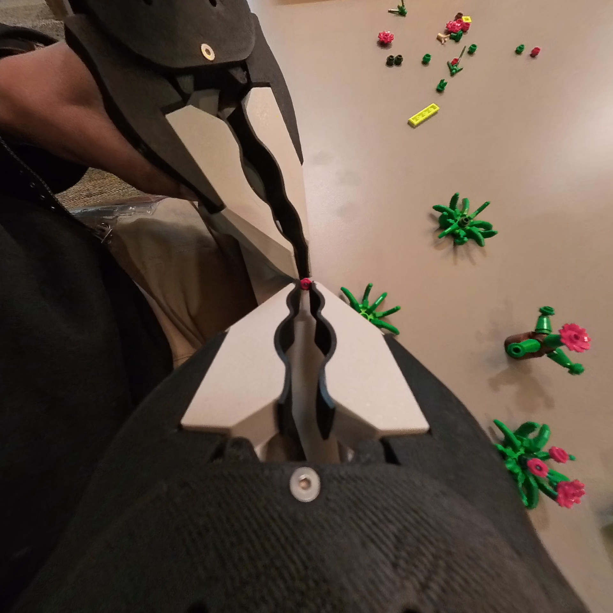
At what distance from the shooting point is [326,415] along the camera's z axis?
7.5cm

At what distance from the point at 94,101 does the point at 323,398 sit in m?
0.17

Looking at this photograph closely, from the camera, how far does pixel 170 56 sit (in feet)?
0.33

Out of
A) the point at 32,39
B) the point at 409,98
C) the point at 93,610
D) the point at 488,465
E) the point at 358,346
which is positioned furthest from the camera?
the point at 409,98

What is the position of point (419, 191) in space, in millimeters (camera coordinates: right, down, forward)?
(88, -90, 201)

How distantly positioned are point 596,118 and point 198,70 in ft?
1.13

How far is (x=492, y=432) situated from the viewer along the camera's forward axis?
0.496 ft

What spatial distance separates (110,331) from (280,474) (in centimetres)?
13.2

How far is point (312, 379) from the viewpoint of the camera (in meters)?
0.15

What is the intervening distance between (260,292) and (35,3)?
2.17 m

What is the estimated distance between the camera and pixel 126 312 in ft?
0.54

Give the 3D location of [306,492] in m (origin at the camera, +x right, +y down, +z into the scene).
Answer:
(0.000, 0.039, 0.054)

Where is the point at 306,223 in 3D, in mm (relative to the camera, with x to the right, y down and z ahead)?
(0, -49, 151)

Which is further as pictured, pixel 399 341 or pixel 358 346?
pixel 399 341

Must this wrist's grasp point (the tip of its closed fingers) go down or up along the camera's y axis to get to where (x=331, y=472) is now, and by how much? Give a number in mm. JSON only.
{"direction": "down", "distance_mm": 48}

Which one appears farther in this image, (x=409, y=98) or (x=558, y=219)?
(x=409, y=98)

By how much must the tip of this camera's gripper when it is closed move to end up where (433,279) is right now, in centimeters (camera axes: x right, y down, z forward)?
(8.8, -0.5, 2.7)

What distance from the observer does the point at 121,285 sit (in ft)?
0.57

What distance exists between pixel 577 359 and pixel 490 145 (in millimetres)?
180

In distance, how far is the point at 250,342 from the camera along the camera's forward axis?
90mm

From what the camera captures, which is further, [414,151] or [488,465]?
[414,151]

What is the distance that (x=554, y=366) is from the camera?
0.17 m

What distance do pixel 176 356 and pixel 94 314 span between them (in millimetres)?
60

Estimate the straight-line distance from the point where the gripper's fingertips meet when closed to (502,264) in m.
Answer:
0.15

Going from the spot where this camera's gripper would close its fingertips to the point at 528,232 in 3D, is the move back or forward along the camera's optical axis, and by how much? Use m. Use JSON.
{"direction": "forward", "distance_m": 0.043}

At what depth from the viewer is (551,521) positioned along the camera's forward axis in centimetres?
13.9

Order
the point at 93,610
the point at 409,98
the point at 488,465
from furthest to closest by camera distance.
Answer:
the point at 409,98, the point at 488,465, the point at 93,610
